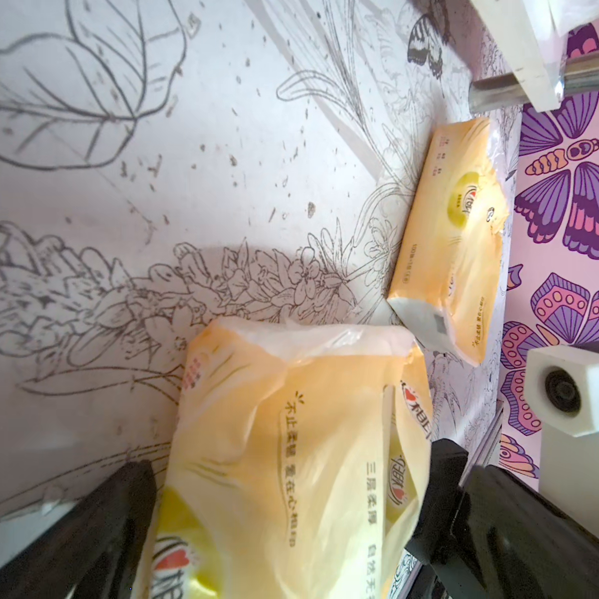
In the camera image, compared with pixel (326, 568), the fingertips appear higher.
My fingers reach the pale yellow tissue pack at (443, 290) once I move 7.1 centimeters to the right, 0.7 centimeters up and 10.3 centimeters forward.
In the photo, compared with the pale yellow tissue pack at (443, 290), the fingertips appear lower.
